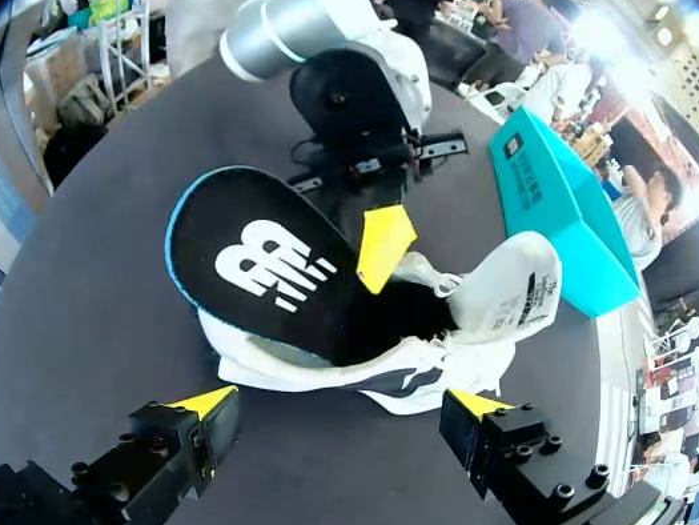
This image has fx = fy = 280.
Which lies at a shorter distance from the camera: the spot at (514, 416) or the spot at (107, 268)?
Answer: spot at (514, 416)
Which is the more faraway one, the spot at (574, 263) or the spot at (510, 433)?
Answer: spot at (574, 263)
How far off is the spot at (380, 279) from whoever took this picture? [cm]
Answer: 13.2
Kindly provide the distance between the spot at (574, 263) and the spot at (376, 364). [cm]
Answer: 38.2
Depth check: which is nearer the camera, the spot at (353, 493) or the spot at (376, 364)?
Answer: spot at (376, 364)
